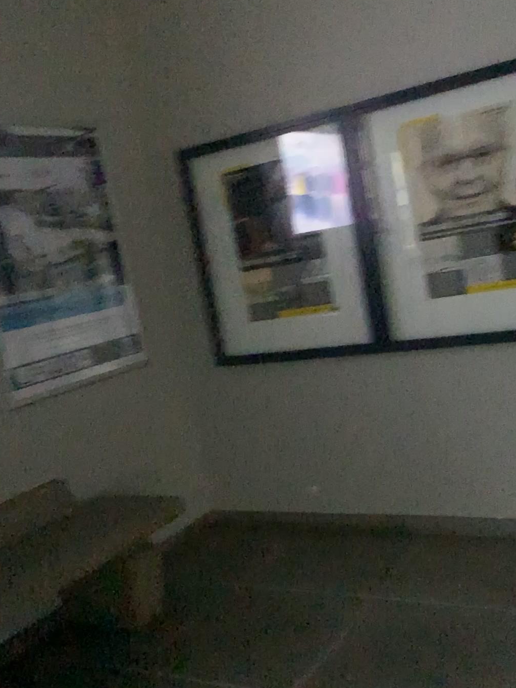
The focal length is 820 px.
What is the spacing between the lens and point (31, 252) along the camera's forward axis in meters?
3.65

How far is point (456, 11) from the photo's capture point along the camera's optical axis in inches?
129

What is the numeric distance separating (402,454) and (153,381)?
1.31 meters

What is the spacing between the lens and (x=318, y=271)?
388cm

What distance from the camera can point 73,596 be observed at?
3.57 meters

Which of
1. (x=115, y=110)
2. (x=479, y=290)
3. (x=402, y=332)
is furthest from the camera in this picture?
(x=115, y=110)

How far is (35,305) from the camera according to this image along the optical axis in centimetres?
364

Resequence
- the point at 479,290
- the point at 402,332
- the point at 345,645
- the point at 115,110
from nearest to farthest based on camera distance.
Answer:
1. the point at 345,645
2. the point at 479,290
3. the point at 402,332
4. the point at 115,110

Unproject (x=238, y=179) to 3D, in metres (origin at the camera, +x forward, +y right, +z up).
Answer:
(4.02, -0.10, 0.81)

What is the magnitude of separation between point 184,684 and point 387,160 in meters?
2.26

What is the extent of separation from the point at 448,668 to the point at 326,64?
2535 mm

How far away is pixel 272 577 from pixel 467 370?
1255 mm

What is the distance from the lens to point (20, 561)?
3.02 meters

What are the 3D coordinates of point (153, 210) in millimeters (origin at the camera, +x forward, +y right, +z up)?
(4246, -538, 696)

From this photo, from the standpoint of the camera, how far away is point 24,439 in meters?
3.54

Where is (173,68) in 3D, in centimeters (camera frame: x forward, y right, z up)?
(410, -43, 138)

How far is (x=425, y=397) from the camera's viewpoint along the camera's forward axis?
12.2ft

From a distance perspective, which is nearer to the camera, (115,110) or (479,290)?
(479,290)

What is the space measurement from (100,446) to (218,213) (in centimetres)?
129

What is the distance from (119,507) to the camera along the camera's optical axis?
3.53m

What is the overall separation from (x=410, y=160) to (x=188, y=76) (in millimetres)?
1262

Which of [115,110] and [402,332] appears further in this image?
[115,110]
